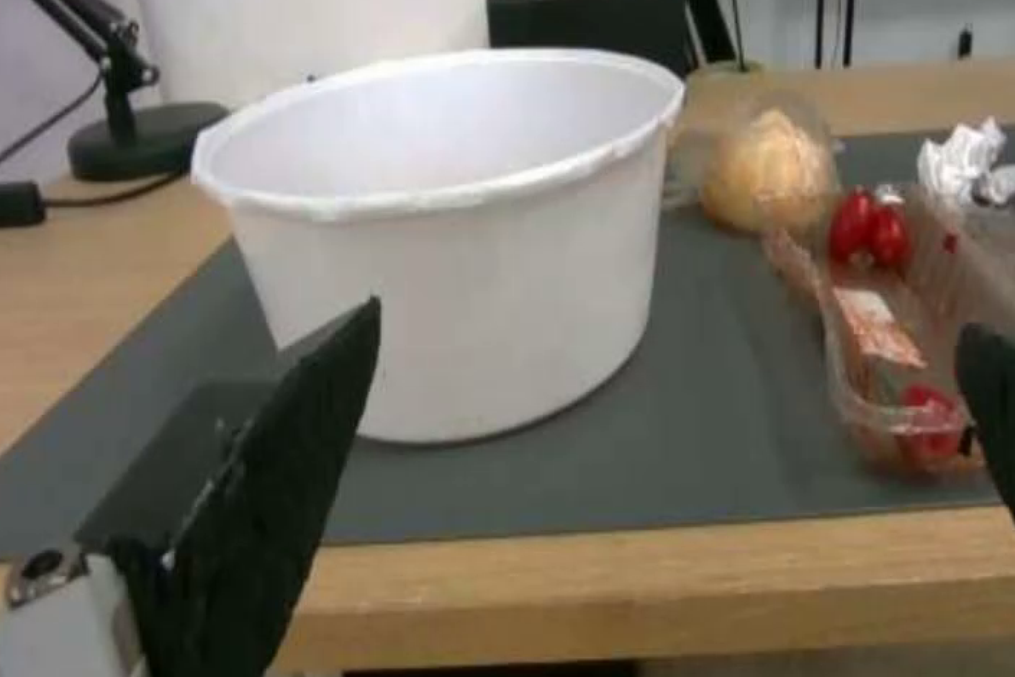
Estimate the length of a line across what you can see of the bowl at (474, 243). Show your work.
Physical size ≈ 17.1 cm
Endpoints: (249, 273), (659, 220)
Size in pixels = √((659 − 249)² + (273 − 220)²) = 413 px
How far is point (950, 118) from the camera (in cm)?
62.2
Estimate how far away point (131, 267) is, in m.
0.459
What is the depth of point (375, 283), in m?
0.250
